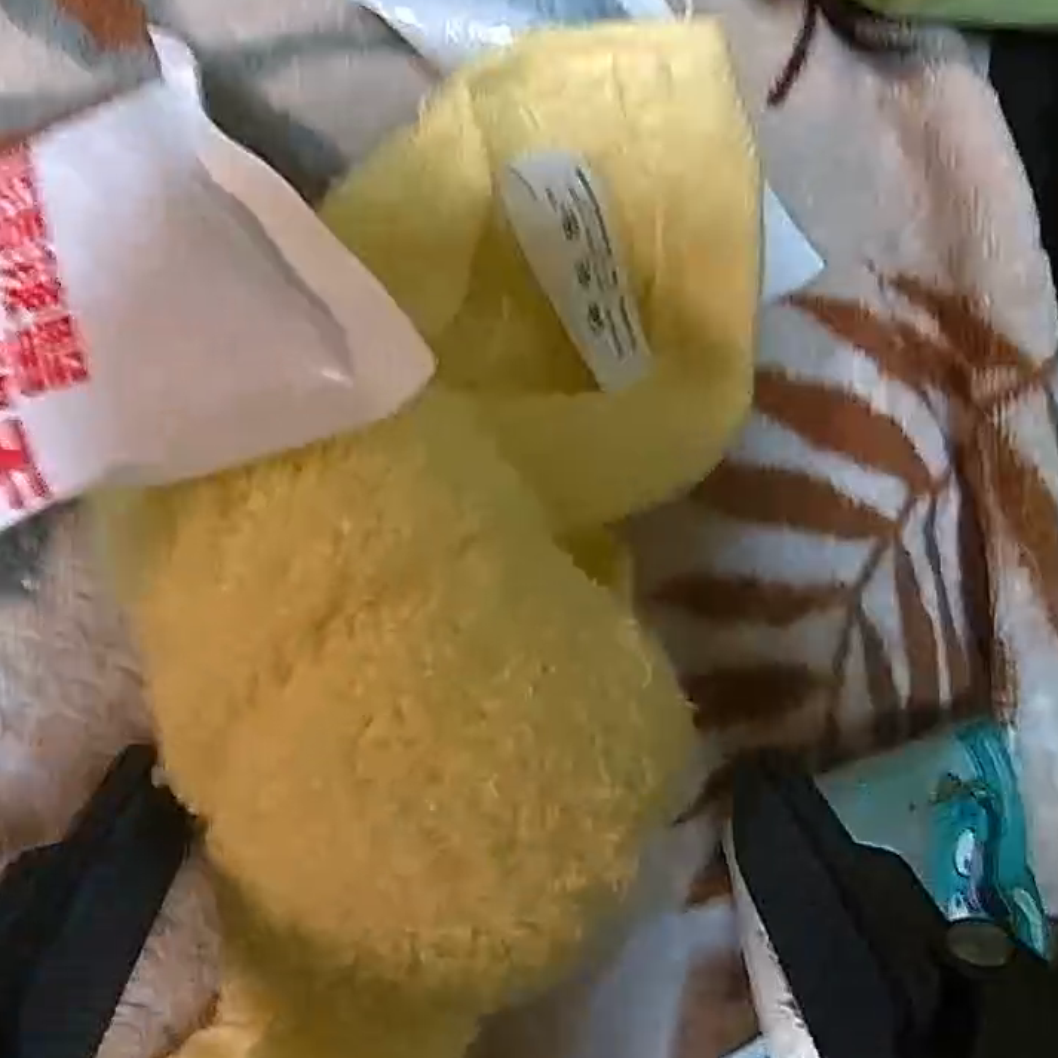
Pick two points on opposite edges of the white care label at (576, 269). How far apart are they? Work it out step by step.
Physical size ~ 3.4 cm
Opposite edges: (537, 152), (616, 390)
Size in the image = sqrt((616 - 537)**2 + (390 - 152)**2) = 251 px
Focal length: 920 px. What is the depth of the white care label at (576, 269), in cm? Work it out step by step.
Distance from the camera = focal length * physical size / size in the image = 920 * 3.4 / 251 = 12.5 cm
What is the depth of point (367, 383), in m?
0.083
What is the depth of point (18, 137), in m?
0.117
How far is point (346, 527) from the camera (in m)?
0.081
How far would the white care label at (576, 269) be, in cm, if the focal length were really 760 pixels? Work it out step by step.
Distance from the camera = focal length * physical size / size in the image = 760 * 3.4 / 251 = 10.3 cm
